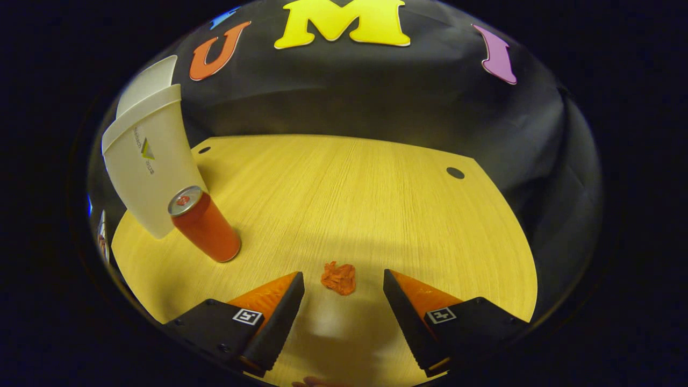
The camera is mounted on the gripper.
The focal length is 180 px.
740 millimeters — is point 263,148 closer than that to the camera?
yes
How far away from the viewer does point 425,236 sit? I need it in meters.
Close to 0.232 meters.
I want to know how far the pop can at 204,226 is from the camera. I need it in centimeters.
It's 13.2 centimeters away.
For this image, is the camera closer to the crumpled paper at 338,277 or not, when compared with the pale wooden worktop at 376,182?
yes
